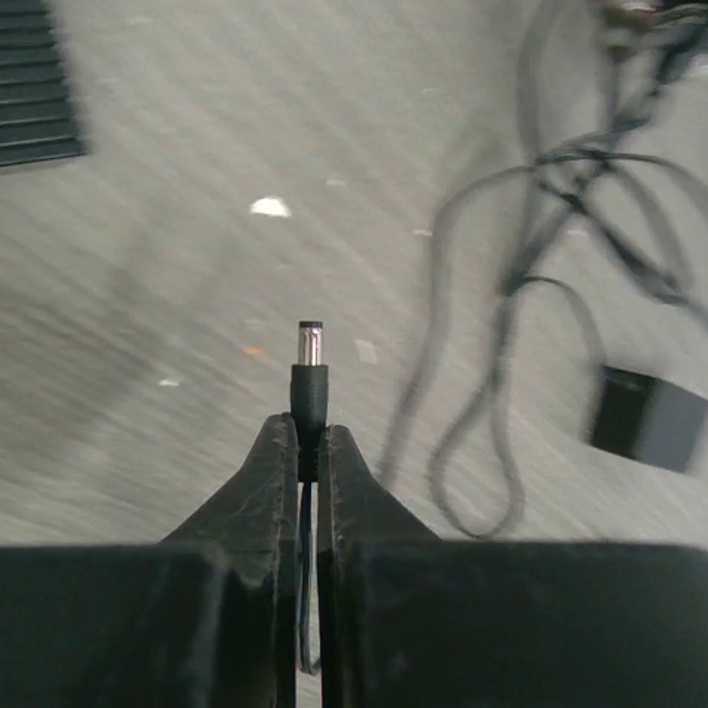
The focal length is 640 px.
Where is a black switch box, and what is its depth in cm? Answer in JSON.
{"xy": [651, 416], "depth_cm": 31.8}
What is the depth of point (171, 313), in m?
0.189
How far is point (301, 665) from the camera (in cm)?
11.0
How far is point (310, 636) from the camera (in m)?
0.108
